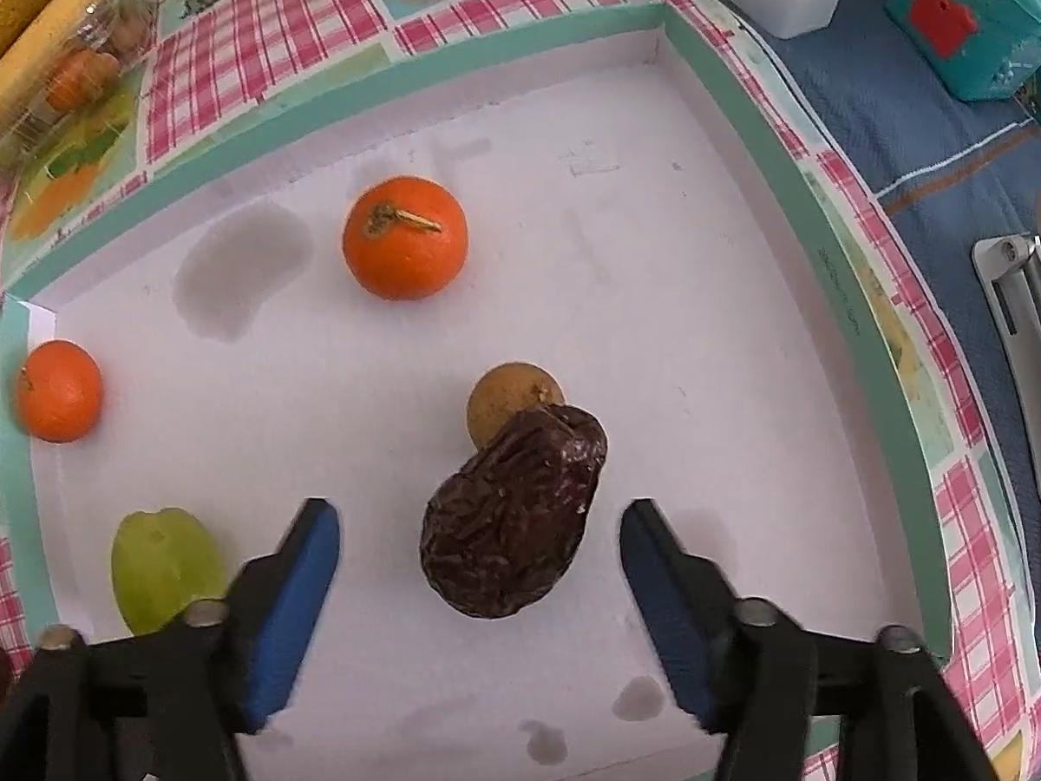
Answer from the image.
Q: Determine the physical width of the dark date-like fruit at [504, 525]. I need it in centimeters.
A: ~3 cm
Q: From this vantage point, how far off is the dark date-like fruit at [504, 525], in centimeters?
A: ~11 cm
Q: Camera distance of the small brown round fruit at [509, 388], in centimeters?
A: ~13 cm
